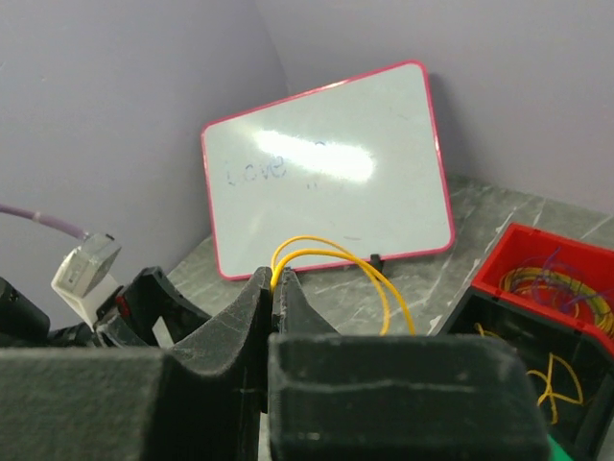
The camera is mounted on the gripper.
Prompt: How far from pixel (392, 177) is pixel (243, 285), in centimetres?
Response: about 32.9 centimetres

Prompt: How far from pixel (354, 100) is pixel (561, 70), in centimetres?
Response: about 28.6 centimetres

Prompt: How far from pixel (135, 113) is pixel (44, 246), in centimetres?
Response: about 27.2 centimetres

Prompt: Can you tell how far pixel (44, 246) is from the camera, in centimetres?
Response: about 67.3 centimetres

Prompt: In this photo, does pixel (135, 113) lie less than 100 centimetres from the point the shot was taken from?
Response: yes

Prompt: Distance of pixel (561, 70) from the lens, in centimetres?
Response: about 54.1 centimetres

